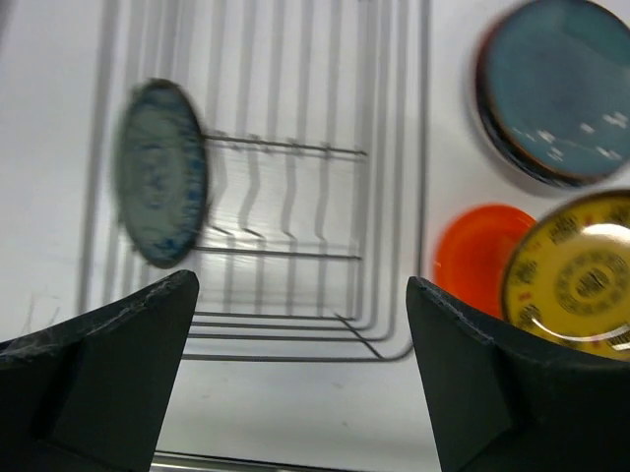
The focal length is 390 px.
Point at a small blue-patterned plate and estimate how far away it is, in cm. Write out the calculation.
Location: (160, 161)
Edges: (161, 80), (161, 267)
Span in the image = 267 − 80 = 187 px
Physical span ≈ 14.8 cm
Depth = focal length × physical span / span in the image = 390 × 14.8 / 187 = 30.9 cm
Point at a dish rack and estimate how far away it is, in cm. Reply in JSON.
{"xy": [307, 88], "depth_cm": 42.1}
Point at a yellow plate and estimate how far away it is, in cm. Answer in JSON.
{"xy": [565, 290], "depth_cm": 30.1}
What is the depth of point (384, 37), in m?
0.442
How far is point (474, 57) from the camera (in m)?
0.428
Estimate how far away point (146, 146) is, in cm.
29.9
